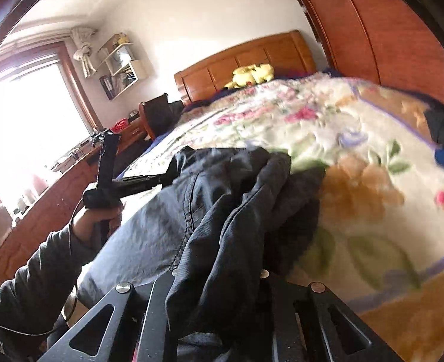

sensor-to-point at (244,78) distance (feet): 5
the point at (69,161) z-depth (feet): 4
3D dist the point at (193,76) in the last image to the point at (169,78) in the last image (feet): 1
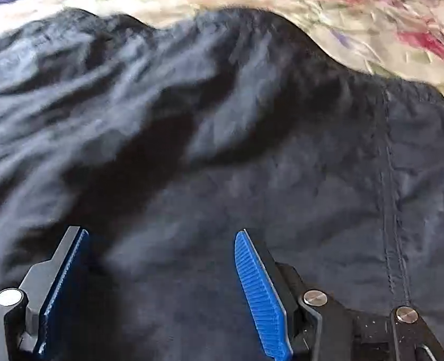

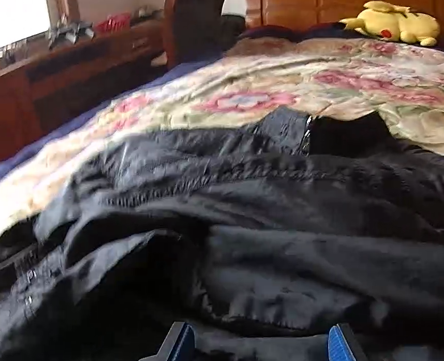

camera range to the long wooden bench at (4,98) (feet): 3
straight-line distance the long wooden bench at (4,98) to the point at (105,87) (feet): 2
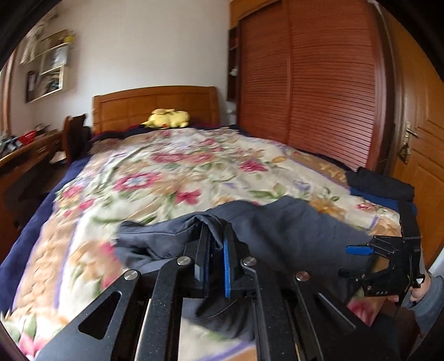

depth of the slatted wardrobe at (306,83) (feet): 3
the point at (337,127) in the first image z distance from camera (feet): 1
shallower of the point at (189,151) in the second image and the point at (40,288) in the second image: point at (40,288) in the second image
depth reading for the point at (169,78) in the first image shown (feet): 6
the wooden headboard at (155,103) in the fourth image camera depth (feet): 5
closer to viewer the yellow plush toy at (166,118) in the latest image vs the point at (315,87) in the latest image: point at (315,87) in the latest image
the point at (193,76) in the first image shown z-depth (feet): 6
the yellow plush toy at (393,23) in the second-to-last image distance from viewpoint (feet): 4
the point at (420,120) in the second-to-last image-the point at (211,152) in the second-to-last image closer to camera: point at (211,152) in the second-to-last image
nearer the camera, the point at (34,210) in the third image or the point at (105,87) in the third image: point at (34,210) in the third image
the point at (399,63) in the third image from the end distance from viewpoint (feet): 1
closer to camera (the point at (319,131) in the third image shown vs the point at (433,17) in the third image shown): point at (319,131) in the third image shown
